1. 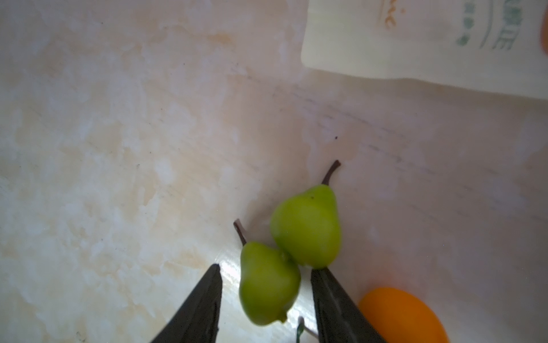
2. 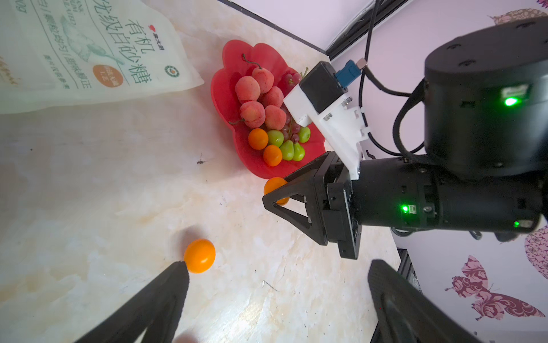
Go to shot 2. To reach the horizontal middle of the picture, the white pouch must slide right.
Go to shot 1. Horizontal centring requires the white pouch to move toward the left.
